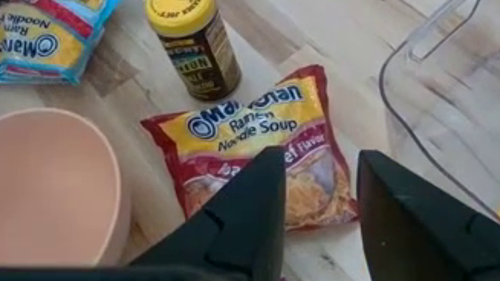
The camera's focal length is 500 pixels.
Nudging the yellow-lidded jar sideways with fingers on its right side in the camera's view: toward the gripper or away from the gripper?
Away from the gripper

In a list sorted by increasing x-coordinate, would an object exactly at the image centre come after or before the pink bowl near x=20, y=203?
After

